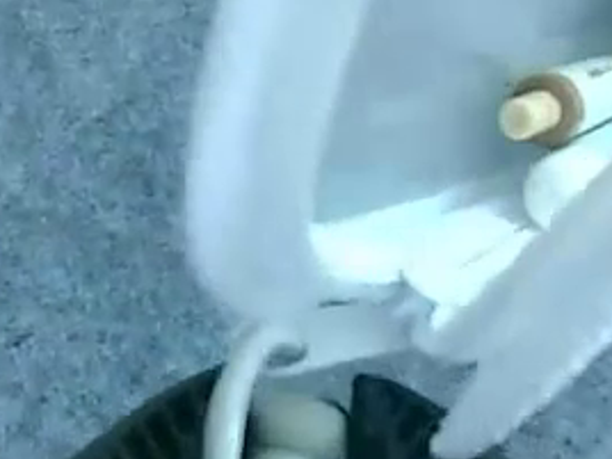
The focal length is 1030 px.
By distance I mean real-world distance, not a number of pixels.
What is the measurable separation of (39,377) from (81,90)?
0.073 metres

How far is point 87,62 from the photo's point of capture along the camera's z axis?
0.870ft

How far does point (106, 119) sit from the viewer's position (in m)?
0.260

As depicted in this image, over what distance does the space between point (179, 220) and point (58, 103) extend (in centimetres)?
4.4

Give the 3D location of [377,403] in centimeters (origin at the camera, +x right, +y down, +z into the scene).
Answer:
(0.8, 2.0, 12.0)

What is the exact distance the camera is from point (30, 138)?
257 mm

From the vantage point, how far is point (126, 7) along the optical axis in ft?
0.889

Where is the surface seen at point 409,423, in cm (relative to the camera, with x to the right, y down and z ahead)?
(1.2, 2.2, 11.6)

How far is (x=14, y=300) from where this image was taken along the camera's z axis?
243 mm

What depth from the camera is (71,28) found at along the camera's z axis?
26.8 centimetres

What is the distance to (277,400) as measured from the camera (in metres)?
0.119

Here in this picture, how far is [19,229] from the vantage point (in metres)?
0.249
